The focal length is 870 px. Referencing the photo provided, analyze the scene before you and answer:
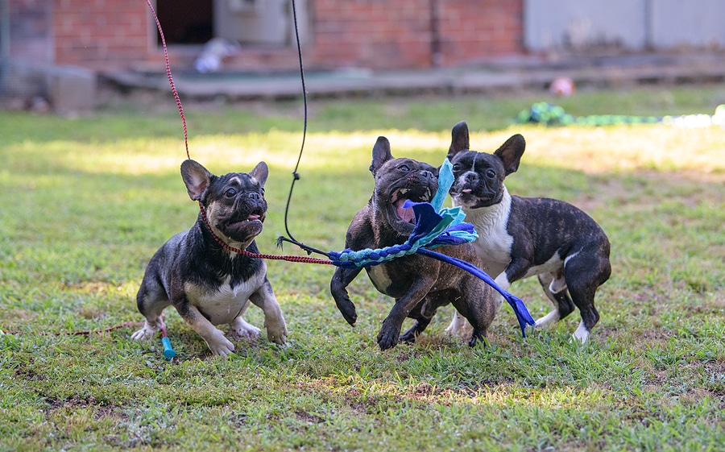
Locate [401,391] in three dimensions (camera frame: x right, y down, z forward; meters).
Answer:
(0.21, 0.90, 4.73)

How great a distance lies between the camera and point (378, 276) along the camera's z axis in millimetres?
5043

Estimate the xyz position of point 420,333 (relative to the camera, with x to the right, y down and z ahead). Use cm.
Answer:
(38, 69, 562)

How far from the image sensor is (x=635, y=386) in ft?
15.3

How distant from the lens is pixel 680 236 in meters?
8.04

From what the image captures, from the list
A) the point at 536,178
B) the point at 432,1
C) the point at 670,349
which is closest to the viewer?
the point at 670,349

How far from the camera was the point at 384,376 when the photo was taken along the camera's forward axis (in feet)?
16.3

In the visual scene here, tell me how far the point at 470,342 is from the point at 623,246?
290cm

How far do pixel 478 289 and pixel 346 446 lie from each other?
5.13 feet

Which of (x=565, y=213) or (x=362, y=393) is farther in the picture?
(x=565, y=213)

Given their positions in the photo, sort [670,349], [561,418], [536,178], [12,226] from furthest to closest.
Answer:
[536,178] → [12,226] → [670,349] → [561,418]

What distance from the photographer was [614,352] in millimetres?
5336

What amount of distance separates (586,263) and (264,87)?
1086cm

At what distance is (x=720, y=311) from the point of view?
604cm

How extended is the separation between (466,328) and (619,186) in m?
4.86

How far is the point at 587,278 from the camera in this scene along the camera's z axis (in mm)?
5469

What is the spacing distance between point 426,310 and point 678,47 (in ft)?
49.5

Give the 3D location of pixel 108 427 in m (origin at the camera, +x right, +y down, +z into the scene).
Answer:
(-1.26, 0.99, 4.30)

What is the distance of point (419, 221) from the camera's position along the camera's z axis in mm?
4586

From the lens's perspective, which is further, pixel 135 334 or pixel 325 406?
pixel 135 334

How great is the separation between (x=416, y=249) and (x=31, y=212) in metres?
5.66

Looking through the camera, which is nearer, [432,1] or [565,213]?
[565,213]

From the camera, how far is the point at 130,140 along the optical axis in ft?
42.5
